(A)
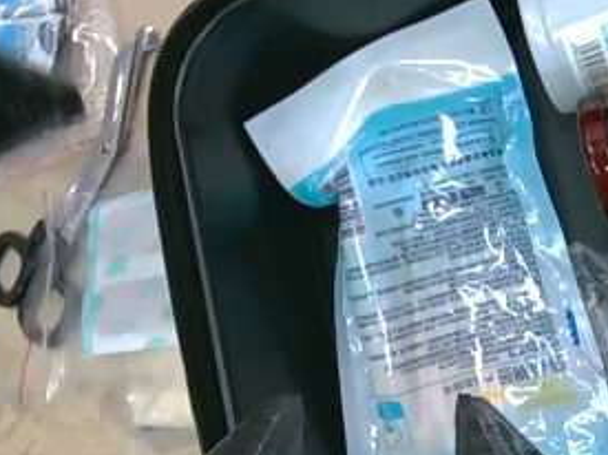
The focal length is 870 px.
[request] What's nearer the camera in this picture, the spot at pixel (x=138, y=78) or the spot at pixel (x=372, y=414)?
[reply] The spot at pixel (x=372, y=414), I think.
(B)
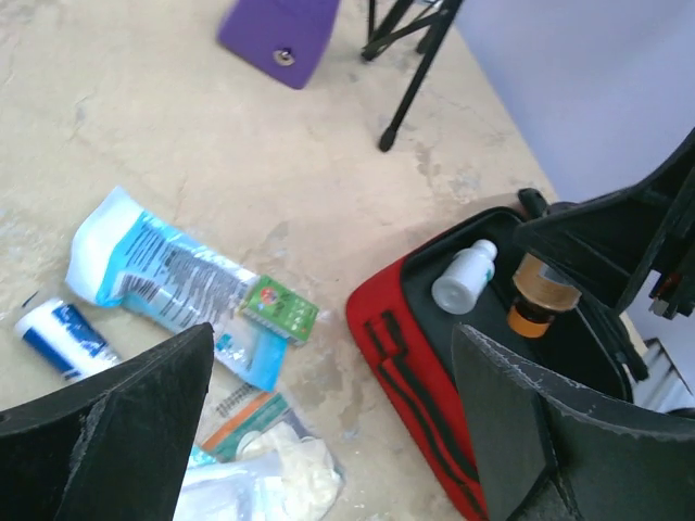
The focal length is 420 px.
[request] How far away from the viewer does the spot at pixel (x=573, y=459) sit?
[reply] That's 6.9cm.
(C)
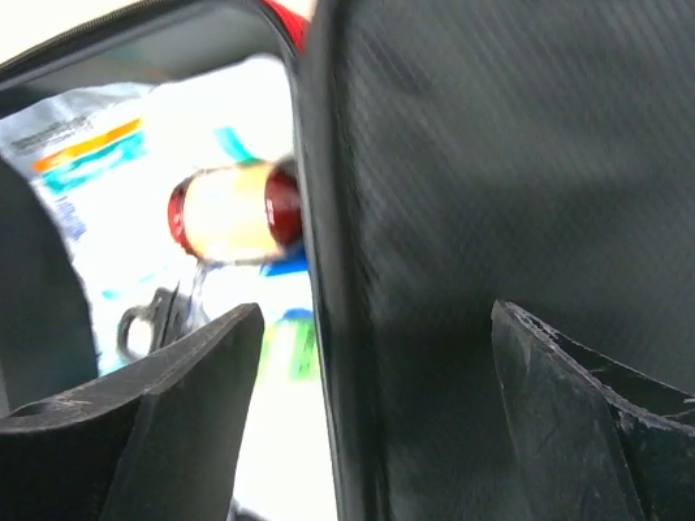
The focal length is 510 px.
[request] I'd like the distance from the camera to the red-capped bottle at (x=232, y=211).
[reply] The camera is 22.1cm from the red-capped bottle at (x=232, y=211).
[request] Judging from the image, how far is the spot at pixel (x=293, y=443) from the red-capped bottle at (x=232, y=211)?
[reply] roughly 13.4cm
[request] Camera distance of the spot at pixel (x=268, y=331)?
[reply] Maybe 24.5cm.
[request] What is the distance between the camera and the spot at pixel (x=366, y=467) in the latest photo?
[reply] Maybe 15.2cm.
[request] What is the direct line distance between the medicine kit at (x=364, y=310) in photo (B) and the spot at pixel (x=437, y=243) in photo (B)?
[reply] Looks like 8.9cm.
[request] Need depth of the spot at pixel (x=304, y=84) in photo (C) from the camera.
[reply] 15.0cm from the camera.
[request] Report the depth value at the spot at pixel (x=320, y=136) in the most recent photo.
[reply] I'd estimate 14.7cm.
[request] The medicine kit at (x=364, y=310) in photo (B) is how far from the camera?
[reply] Somewhere near 36.9cm.
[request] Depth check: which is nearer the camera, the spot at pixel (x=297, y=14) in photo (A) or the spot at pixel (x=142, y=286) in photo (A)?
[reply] That would be the spot at pixel (x=297, y=14) in photo (A).
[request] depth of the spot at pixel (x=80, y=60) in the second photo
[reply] The camera is 36.2cm from the spot at pixel (x=80, y=60) in the second photo.
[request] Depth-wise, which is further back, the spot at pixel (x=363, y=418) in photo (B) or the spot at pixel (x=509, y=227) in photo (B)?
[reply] The spot at pixel (x=509, y=227) in photo (B) is the farther one.
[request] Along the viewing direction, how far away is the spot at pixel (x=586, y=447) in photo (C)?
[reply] Roughly 7.8cm.
